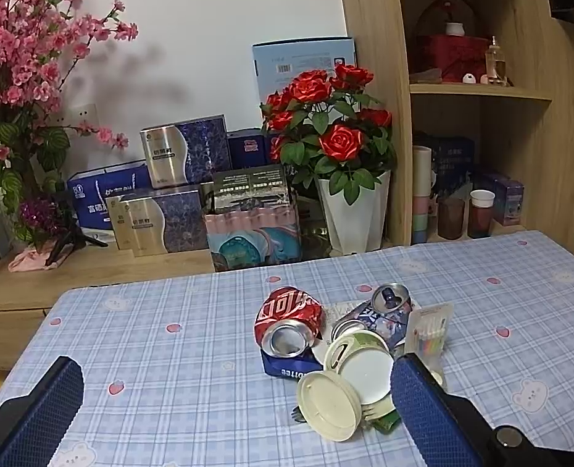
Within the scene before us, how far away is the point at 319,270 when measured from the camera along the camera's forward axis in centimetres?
77.6

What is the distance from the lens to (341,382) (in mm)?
389

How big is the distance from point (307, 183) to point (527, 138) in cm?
64.0

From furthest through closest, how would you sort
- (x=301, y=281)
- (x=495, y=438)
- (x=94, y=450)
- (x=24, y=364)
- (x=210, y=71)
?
(x=210, y=71) > (x=301, y=281) > (x=24, y=364) > (x=94, y=450) > (x=495, y=438)

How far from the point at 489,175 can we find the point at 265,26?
2.520ft

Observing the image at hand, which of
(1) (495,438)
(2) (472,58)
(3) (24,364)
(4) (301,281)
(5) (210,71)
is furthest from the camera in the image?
(5) (210,71)

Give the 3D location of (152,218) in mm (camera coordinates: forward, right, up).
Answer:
(936, -344, 41)

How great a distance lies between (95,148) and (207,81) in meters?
0.405

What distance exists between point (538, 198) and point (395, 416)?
0.781m

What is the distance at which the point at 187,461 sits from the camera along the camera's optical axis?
37.9cm

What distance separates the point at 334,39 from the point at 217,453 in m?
0.952

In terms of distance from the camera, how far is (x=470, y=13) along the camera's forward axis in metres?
0.885

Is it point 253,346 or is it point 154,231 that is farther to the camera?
point 154,231

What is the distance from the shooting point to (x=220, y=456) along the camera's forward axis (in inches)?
15.28

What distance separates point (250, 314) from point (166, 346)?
0.518 feet

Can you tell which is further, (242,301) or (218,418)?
(242,301)

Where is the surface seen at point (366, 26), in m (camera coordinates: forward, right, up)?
(0.814, 0.207, 0.499)

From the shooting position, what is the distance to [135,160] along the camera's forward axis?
1080 mm

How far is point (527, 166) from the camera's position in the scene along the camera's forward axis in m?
0.885

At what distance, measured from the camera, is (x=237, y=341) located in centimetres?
59.0

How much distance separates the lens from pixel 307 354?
487mm

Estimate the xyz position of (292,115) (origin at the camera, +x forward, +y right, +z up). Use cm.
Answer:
(73.3, 1.4, 23.5)
